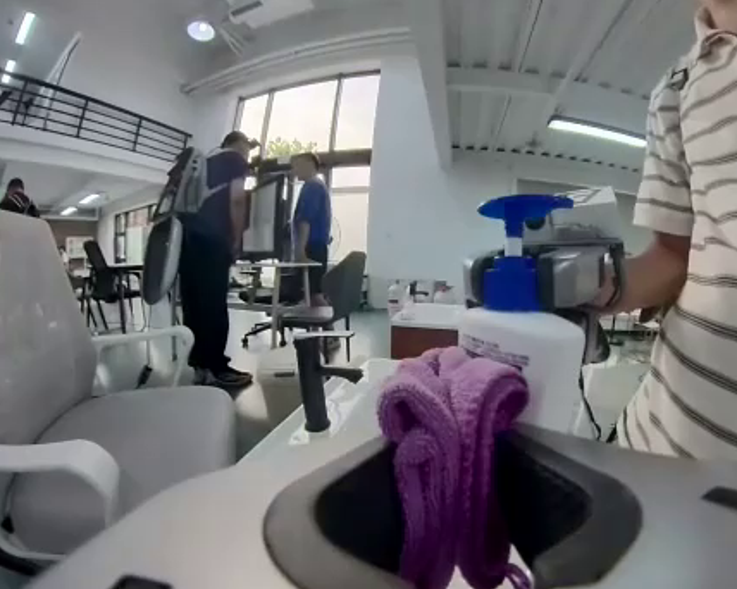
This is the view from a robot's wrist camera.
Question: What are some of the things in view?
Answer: Cloth, pump bottle, chairs, faucet, people, windows

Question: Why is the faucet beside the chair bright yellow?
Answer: It isn't yellow; the faucet is black

Question: Which is nearer in depth, the spot at pixel x=257, y=347 or the spot at pixel x=460, y=505?
Answer: the spot at pixel x=460, y=505

Question: Which has the larger distance to the camera, the spot at pixel x=462, y=161 or the bunched purple cloth @ x=453, y=460?
Answer: the spot at pixel x=462, y=161

Question: Is the spot at pixel x=450, y=114 less than 5 m from the camera?
Answer: yes

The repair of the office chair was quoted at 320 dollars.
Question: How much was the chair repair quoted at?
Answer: The chair repair was quoted at 320 dollars.

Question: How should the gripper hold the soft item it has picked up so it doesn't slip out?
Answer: Pinch the folds firmly together

